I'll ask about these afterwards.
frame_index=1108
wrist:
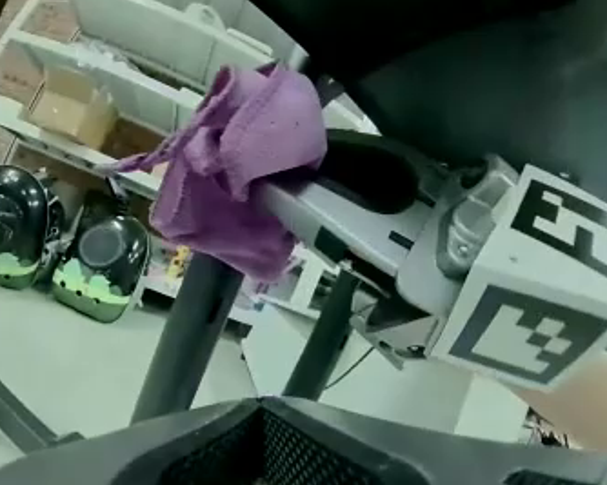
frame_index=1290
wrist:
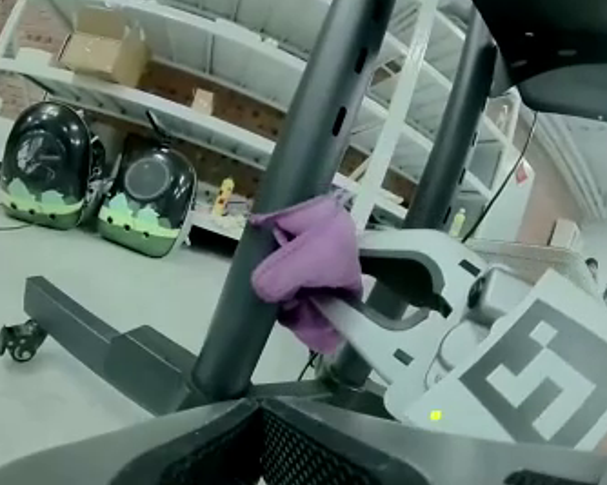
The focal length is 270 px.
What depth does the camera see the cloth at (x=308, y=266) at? 16.7 centimeters or so.
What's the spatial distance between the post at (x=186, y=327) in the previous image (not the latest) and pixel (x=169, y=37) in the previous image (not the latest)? Roughly 171.7 centimeters.
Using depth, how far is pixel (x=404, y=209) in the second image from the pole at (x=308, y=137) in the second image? Around 146.6 centimeters.
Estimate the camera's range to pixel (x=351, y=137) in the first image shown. The depth is 17.2 centimeters.
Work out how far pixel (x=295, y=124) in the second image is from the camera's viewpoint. Somewhere near 18.7 centimeters.
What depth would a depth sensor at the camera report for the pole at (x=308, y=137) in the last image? 18.4 centimeters.
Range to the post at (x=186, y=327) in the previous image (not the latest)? Its depth is about 20.2 centimeters.
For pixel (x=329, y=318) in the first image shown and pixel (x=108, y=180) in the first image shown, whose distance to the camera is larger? That's pixel (x=108, y=180) in the first image shown.
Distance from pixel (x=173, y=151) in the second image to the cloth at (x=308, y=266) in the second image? It comes to 98.6 centimeters.
